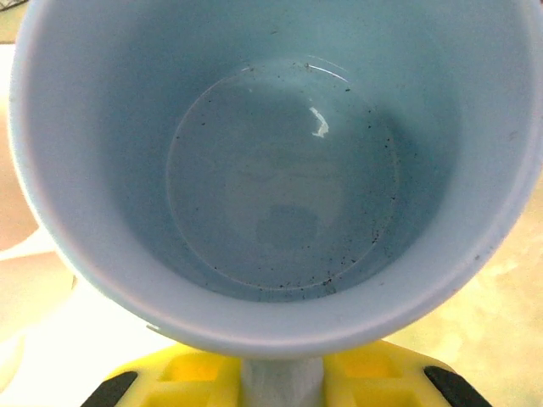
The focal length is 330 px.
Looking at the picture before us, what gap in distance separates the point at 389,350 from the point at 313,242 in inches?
2.22

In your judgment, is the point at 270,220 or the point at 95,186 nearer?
the point at 95,186

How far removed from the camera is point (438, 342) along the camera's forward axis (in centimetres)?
22.3

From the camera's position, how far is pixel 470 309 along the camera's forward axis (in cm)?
22.3

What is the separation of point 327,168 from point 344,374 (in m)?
0.078

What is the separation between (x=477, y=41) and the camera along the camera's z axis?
0.063m

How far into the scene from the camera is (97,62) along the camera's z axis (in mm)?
70

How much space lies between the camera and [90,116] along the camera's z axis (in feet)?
0.229

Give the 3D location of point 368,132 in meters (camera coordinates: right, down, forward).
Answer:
(0.035, -0.026, 0.121)

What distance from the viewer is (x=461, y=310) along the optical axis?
22.3 cm

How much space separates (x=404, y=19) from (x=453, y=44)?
16 millimetres

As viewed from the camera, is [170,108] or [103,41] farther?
[170,108]

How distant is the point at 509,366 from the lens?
220 mm

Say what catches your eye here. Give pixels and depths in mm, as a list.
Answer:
- pale blue ceramic cup (280,170): 127 mm

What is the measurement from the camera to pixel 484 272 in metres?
0.223

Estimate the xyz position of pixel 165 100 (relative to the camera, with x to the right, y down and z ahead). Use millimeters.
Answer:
(-35, -33, 105)

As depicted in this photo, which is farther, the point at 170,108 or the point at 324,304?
the point at 170,108

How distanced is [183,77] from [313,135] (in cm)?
5.1
